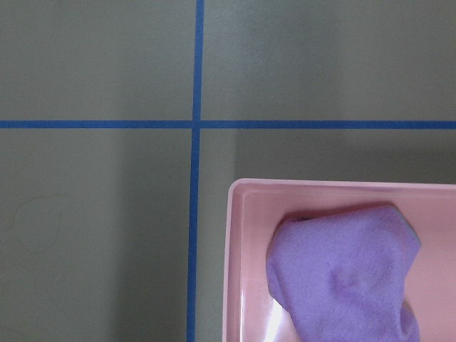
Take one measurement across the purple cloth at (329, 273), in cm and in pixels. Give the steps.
True size ≈ 14.4 cm
Edge pixels: (267, 273), (406, 273)
Size in pixels = 406 - 267 = 139 px
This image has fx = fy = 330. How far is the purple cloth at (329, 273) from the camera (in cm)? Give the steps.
Depth = focal length · true size / size in pixels = 330 · 14.4 / 139 = 34.2 cm
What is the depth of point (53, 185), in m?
0.416
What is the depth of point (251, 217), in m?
0.389
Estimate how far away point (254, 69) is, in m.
0.408
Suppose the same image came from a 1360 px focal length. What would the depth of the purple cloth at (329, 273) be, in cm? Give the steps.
Depth = focal length · true size / size in pixels = 1360 · 14.4 / 139 = 140.9 cm
